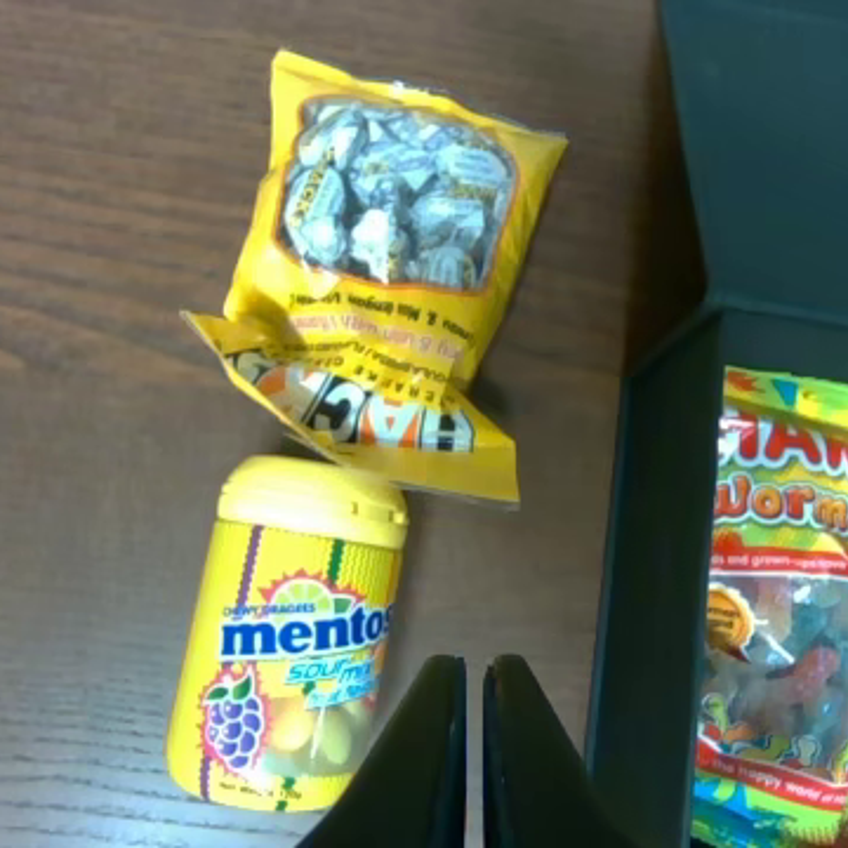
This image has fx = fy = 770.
Please estimate the real-world length of the lid at (305, 495), taking its longest visible dimension. Use centimeters. Roughly is fine.
5cm
From this photo, how wide is the lid at (305, 495), in centimeters? Roughly is fine.
2cm
As seen in the photo, which lies farther from the camera: the yellow candy bag at (403, 187) or the lid at (305, 495)?
the yellow candy bag
